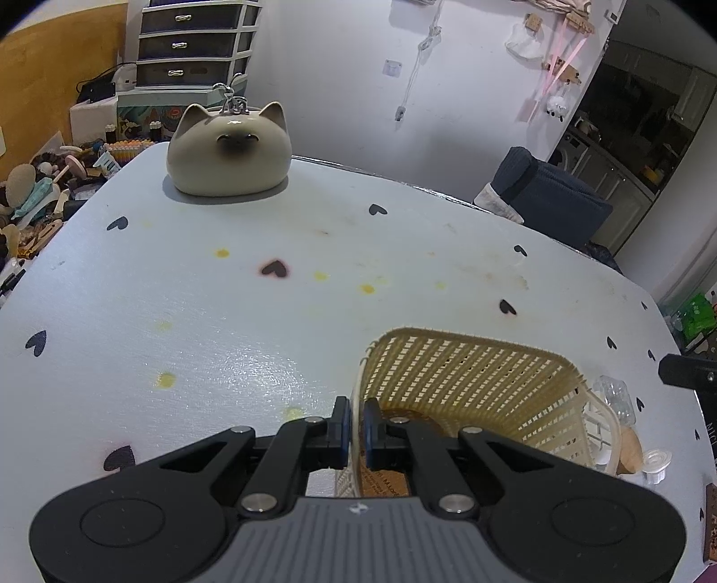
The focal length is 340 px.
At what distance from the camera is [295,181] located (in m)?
0.46

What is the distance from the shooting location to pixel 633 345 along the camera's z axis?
0.46 m

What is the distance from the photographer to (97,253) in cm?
28.7

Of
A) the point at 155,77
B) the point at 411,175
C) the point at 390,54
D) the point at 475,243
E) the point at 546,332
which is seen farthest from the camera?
the point at 411,175

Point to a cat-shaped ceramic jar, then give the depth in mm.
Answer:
[228,155], 346 mm

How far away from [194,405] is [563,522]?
24.8cm

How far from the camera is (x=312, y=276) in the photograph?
0.35 m

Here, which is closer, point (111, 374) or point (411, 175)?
point (111, 374)

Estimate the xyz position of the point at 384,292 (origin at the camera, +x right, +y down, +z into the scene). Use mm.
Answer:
(30, -38, 360)

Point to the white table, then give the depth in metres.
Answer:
(224,314), 0.288 metres

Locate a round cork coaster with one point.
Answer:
(385, 480)

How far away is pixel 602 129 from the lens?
6.426ft

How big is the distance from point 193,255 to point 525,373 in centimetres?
33.6

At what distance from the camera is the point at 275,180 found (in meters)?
0.41

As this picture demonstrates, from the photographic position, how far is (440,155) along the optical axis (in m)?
1.07

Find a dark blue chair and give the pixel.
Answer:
[546,197]

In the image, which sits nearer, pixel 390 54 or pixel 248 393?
pixel 248 393

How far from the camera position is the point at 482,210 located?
561 millimetres

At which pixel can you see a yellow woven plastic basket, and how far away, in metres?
(470, 395), 0.247 metres

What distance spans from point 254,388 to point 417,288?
0.22 metres

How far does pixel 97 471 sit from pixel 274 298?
22.4cm

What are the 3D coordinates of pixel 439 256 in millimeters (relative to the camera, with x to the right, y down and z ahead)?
(110, -95, 430)
